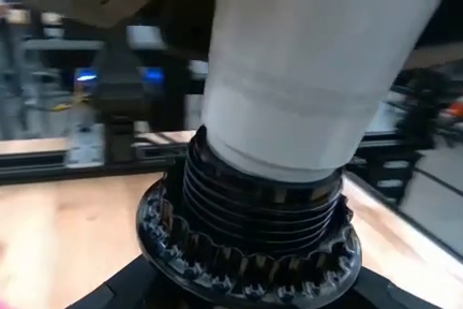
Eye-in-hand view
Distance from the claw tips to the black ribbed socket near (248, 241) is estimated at 3.9 cm.
